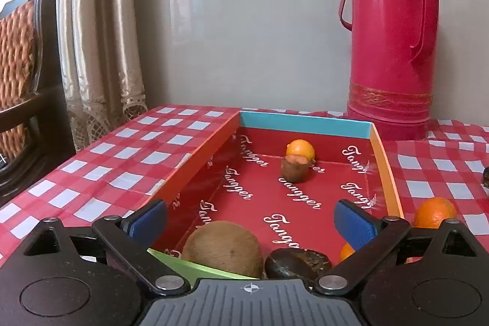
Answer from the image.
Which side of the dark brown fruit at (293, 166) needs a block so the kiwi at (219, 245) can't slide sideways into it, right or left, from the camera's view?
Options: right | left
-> left
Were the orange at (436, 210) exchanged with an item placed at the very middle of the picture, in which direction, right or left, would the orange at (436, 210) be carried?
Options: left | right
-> left
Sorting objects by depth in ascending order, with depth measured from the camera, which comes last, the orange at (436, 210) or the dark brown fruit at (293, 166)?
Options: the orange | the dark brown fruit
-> the dark brown fruit
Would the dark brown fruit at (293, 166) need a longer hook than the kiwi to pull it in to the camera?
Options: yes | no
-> yes
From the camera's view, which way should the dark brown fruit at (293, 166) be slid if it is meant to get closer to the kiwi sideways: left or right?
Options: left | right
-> left
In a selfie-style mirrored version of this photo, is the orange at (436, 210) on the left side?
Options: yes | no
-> yes
